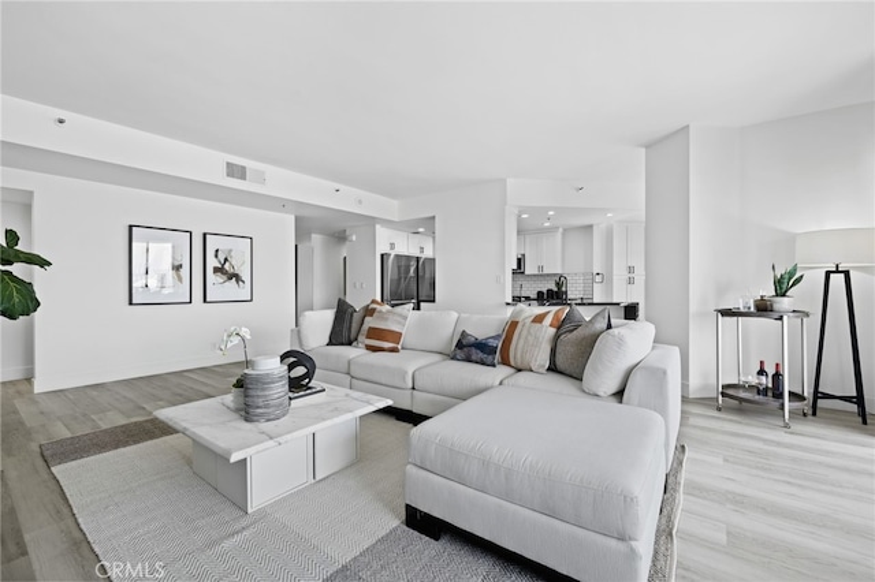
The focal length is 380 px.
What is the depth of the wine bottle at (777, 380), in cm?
304.7
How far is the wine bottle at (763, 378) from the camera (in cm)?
311.3
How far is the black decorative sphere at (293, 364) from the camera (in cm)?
226.6
